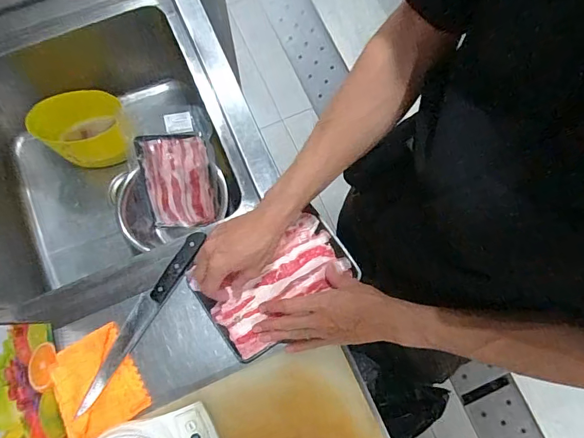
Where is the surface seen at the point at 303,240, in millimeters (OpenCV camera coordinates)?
(18, 35, 603)

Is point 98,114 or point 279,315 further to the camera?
point 98,114

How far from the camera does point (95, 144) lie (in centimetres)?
88.7

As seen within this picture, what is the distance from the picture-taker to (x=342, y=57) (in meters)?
1.660

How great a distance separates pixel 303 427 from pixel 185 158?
59.0 centimetres

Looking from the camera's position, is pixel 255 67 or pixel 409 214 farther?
pixel 255 67

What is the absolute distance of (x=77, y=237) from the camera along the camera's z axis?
0.926 m

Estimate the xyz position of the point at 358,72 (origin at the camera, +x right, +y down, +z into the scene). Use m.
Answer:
(0.071, -0.157, 0.432)

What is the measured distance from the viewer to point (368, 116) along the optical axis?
44.0cm

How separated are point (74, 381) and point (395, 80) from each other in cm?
56.7

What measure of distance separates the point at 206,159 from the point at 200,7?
0.965 feet

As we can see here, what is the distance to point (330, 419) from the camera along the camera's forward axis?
0.527 m

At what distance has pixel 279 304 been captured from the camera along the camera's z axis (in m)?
0.529

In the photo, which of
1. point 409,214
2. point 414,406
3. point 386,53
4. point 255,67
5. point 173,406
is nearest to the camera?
point 386,53

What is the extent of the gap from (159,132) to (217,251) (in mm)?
478

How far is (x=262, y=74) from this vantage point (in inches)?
62.59

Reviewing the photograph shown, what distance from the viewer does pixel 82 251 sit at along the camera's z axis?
0.924 m

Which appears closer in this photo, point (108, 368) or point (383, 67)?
point (383, 67)

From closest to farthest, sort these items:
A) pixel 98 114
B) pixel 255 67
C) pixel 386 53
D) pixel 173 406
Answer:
1. pixel 386 53
2. pixel 173 406
3. pixel 98 114
4. pixel 255 67

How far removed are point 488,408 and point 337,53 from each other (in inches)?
56.84

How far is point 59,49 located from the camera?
2.728 feet

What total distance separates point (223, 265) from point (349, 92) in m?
0.250

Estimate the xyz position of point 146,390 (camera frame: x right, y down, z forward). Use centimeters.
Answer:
(-21.2, 24.9, 54.0)
